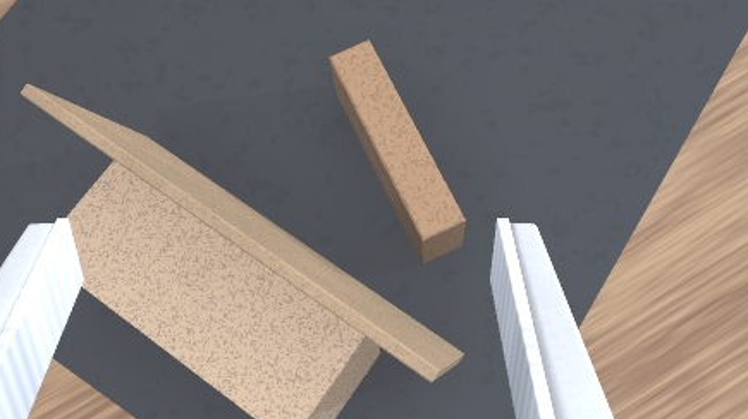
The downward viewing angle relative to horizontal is 72°.
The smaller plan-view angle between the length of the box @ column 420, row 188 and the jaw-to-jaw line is 65°.
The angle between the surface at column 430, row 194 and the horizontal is 0°.
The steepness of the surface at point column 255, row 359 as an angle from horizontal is 0°.
